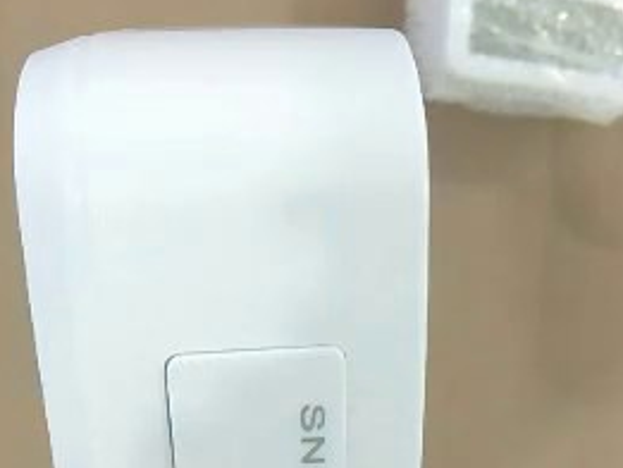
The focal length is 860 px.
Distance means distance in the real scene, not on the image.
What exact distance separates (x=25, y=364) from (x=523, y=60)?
0.37 meters

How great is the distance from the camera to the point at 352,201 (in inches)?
3.57

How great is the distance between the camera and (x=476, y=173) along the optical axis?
21.57 inches

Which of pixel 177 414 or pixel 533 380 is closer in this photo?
pixel 177 414

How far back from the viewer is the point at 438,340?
566 mm

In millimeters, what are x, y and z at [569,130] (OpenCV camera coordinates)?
(166, -69, 544)

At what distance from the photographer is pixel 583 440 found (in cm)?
58.2

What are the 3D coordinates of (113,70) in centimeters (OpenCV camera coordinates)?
(-2.0, -1.7, 8.9)

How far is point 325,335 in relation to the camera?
94 millimetres

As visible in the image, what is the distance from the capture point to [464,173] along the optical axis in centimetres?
54.7

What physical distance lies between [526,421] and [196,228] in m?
0.53

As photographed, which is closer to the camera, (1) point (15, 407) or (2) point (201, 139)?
(2) point (201, 139)

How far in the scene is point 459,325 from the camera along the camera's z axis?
565mm

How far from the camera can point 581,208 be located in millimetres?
554

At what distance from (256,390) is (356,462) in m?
0.01

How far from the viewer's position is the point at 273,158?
0.291 ft

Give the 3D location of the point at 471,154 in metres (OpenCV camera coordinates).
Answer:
(0.101, -0.052, 0.546)

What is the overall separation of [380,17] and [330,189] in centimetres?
46.0

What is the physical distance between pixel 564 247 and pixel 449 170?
0.09 meters
